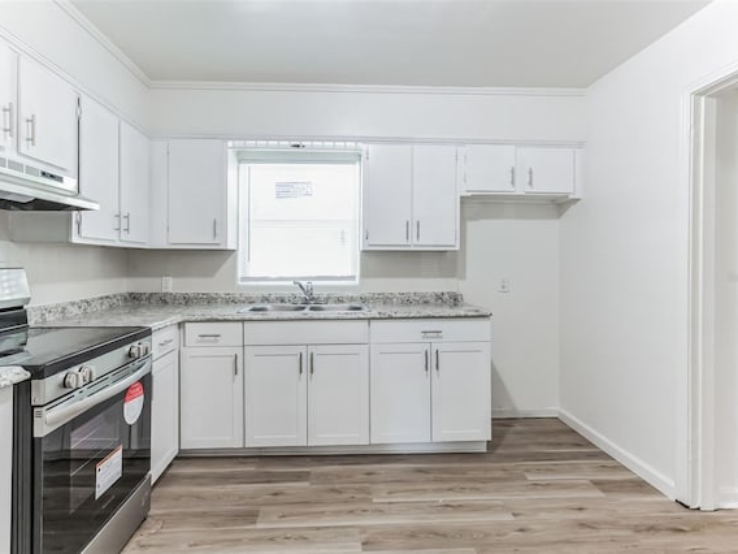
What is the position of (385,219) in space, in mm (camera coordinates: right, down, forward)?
(119, -429, 3281)

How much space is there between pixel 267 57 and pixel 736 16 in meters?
2.51

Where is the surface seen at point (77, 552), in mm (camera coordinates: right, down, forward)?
(-1062, 1000, 1583)

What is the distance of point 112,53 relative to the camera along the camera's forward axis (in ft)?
8.87

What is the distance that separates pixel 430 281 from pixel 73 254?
2.49 meters

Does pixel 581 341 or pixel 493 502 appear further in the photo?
pixel 581 341

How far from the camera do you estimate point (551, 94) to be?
3.41 m

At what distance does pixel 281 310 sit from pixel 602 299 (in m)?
2.33

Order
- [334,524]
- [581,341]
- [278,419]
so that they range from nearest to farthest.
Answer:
1. [334,524]
2. [278,419]
3. [581,341]

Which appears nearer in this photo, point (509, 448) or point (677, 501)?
point (677, 501)

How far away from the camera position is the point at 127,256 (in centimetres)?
337

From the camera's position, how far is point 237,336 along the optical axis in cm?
284

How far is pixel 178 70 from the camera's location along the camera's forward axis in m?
3.04

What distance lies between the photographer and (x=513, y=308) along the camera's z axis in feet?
12.1

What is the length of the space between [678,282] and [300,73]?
2676 mm

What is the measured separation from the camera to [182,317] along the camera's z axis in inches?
109

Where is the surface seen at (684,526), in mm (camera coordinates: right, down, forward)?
(1548, 1224, 2212)

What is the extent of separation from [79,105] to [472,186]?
8.36 feet

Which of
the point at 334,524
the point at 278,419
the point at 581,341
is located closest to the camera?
the point at 334,524

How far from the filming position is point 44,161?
2.02m

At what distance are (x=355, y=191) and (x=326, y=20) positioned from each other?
1.41 metres

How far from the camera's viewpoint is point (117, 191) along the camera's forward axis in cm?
268

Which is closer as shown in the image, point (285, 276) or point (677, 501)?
point (677, 501)
